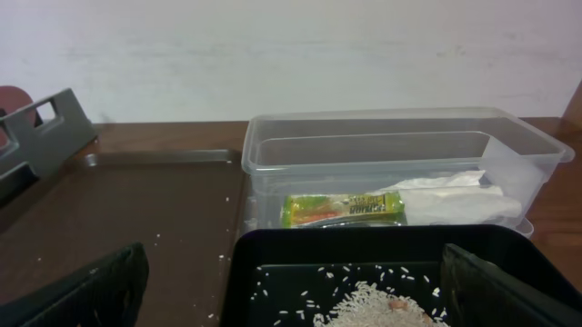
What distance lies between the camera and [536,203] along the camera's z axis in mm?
374

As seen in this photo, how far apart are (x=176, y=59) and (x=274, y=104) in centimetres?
20.5

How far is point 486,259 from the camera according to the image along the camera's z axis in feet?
0.957

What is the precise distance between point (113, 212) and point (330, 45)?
450 mm

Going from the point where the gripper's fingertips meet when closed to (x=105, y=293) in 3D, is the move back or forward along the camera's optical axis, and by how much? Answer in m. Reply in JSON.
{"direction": "back", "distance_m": 0.020}

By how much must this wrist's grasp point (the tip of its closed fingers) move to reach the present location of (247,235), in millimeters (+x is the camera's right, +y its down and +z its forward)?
(-38, 35, 184)

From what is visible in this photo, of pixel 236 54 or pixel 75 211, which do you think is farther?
pixel 236 54

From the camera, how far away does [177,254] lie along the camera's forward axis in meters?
0.309

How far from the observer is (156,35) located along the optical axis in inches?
21.27

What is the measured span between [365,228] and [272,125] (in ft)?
0.561

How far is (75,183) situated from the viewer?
1.412 feet

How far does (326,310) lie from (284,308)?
37 millimetres

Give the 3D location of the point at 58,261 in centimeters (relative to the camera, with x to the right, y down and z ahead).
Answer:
(-24.1, 10.4, 30.6)

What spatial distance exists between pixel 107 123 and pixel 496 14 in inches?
31.10

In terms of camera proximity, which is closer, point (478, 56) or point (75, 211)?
point (75, 211)

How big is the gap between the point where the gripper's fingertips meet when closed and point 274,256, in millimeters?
206

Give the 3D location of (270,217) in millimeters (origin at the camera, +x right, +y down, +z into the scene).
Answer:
(-19, 60, 322)

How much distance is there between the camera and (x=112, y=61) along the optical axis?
56.2cm

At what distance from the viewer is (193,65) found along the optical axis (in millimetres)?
567

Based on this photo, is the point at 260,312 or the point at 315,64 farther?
the point at 315,64

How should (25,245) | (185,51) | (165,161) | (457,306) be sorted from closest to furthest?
1. (457,306)
2. (25,245)
3. (165,161)
4. (185,51)

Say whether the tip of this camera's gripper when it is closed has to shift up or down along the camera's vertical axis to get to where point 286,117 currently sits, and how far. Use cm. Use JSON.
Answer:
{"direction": "up", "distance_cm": 9.2}

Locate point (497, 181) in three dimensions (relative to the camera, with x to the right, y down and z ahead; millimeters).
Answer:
(258, 23, 360)

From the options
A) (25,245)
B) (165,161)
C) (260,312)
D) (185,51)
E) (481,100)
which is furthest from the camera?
(481,100)

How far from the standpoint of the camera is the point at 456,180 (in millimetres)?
362

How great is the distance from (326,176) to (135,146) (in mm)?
385

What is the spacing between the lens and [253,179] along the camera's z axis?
276mm
